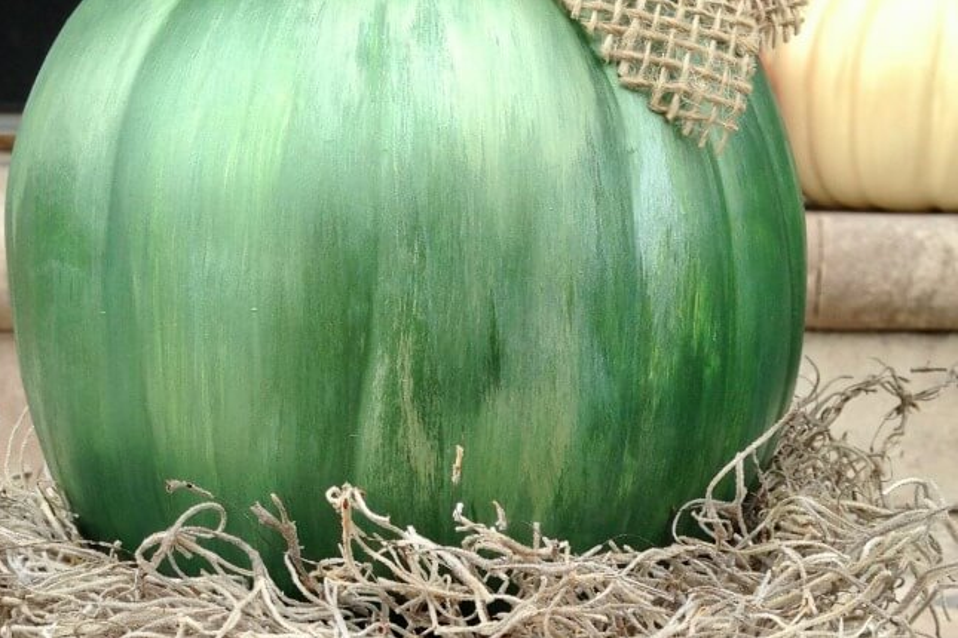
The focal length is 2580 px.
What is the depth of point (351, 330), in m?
0.731
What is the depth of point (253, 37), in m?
0.738
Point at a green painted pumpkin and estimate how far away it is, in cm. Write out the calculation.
Pixel: (382, 248)
Edge pixels: (15, 175), (796, 328)
Span in pixels = sqrt((796 - 15)^2 + (328 - 175)^2) = 796 px
True span ≈ 22.9 cm
Depth = focal length * true span / span in pixels = 2580 * 22.9 / 796 = 74.2 cm
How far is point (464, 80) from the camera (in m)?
0.727
